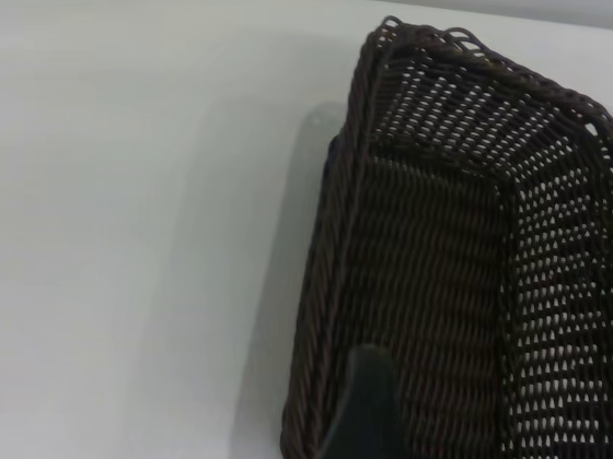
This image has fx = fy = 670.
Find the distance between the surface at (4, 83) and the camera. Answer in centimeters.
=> I'd estimate 45.4cm.
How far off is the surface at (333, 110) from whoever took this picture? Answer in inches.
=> The camera is 20.4in from the surface at (333, 110).
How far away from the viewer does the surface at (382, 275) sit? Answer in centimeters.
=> The surface at (382, 275) sits about 45.1cm away.
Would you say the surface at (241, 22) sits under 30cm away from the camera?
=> no
